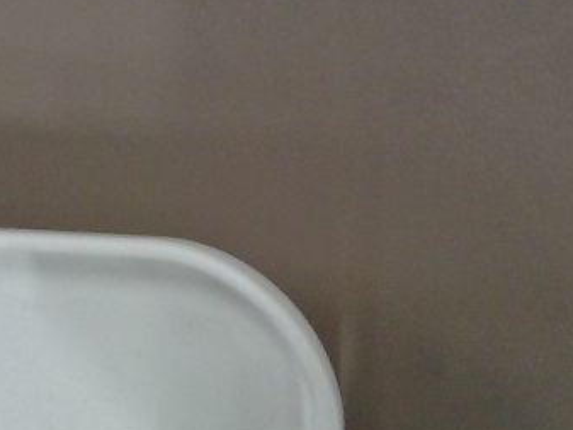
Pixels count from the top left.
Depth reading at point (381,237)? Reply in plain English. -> In camera coordinates, point (381,237) has a depth of 149 mm.
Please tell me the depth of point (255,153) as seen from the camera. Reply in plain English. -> In camera coordinates, point (255,153) has a depth of 154 mm.
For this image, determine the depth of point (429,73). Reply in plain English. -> From the viewpoint of this photo, point (429,73) is 139 mm away.
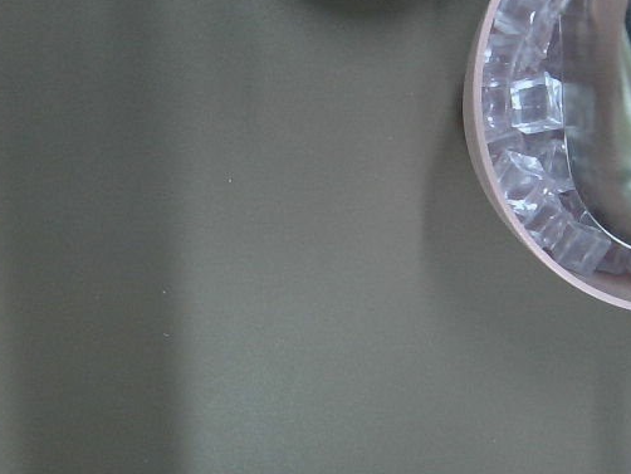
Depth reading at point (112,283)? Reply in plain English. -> In camera coordinates, point (112,283) has a depth of 330 mm.
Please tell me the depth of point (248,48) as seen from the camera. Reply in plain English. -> In camera coordinates, point (248,48) has a depth of 323 mm.
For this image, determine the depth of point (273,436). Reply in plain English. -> From the viewpoint of this photo, point (273,436) is 345 mm away.
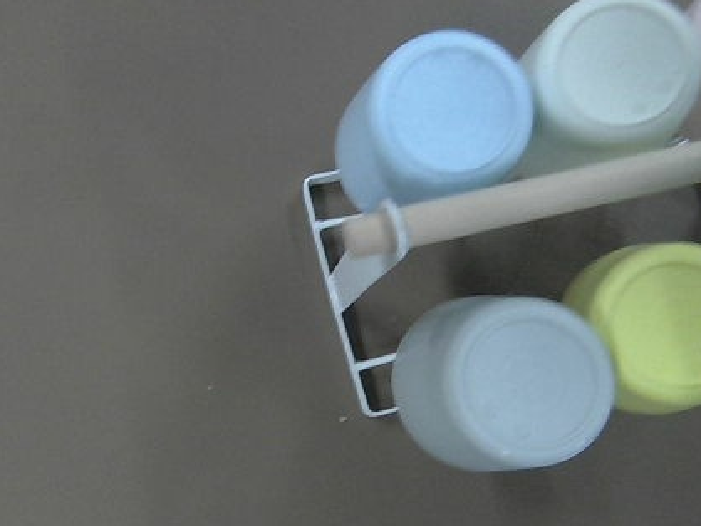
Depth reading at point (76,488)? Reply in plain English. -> In camera coordinates, point (76,488) has a depth of 359 mm.
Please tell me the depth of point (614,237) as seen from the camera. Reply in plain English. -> In camera coordinates, point (614,237) has a depth of 400 mm.
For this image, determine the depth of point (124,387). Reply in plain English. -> From the viewpoint of this photo, point (124,387) is 368 mm away.
